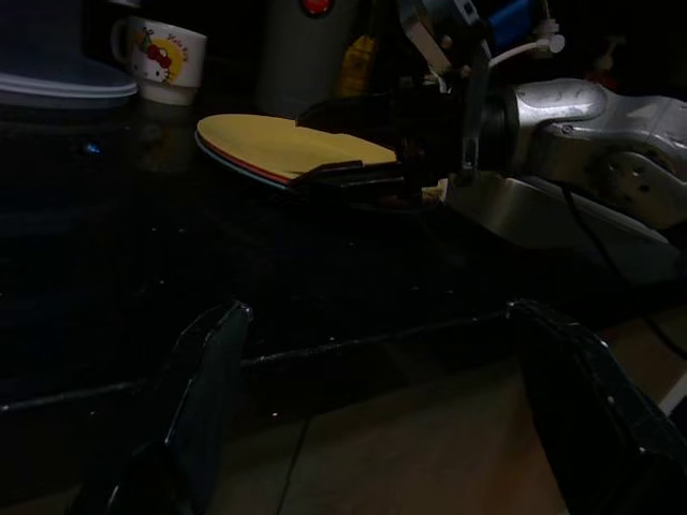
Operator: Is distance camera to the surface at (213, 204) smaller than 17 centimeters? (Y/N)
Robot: N.
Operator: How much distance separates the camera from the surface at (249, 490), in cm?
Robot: 26 centimeters.
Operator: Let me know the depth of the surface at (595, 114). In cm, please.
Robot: 27 centimeters.
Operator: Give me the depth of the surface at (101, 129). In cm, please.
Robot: 37 centimeters.
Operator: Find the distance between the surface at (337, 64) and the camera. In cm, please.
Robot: 63 centimeters.
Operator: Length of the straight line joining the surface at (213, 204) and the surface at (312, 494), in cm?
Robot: 22 centimeters.
